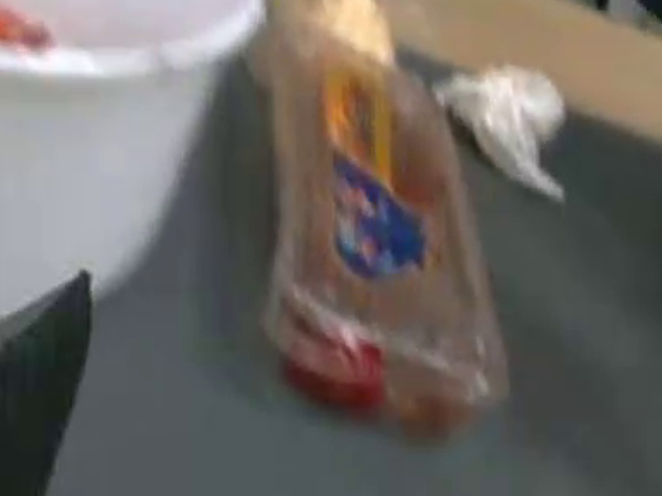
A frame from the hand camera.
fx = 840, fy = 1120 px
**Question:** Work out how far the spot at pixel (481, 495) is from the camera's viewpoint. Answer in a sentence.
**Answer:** The spot at pixel (481, 495) lies at roughly 32.9 cm from the camera.

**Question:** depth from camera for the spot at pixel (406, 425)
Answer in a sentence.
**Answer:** The distance between the lens and the spot at pixel (406, 425) is 33.9 cm.

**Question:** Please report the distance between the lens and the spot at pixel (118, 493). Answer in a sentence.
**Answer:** The z-distance from the camera to the spot at pixel (118, 493) is 26.8 cm.

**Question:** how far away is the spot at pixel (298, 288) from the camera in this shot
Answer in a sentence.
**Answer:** The camera sees the spot at pixel (298, 288) at a depth of 31.0 cm.

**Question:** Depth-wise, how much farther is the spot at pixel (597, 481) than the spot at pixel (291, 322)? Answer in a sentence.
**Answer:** The extra depth of the spot at pixel (597, 481) over the spot at pixel (291, 322) is 5.0 cm.

